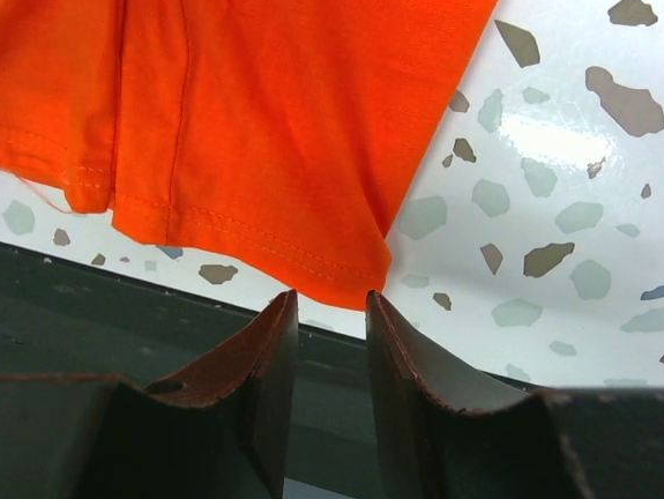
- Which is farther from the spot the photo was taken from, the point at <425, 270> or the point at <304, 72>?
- the point at <425, 270>
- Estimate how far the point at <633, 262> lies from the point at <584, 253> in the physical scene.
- approximately 1.8 cm
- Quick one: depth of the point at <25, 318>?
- approximately 24.8 cm
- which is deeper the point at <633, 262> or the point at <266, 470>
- the point at <633, 262>
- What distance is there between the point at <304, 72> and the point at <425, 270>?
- approximately 9.0 cm
